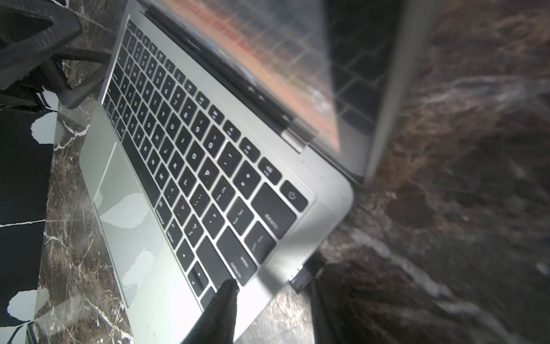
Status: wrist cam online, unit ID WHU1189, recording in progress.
Farther one, the point at (120, 34) or the point at (444, 236)? the point at (120, 34)
Say which is nearer to the lens: the point at (451, 148) or the point at (125, 304). the point at (451, 148)
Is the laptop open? Yes, it's open
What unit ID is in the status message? The unit ID is WHU1189.
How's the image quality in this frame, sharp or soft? It's a bit soft and hazy, with noticeable blur toward the right side.
From where the camera stands, is the point at (65, 128) or the small black receiver at pixel (302, 277) closer? the small black receiver at pixel (302, 277)
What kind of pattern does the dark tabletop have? Marble-like, with pale veins
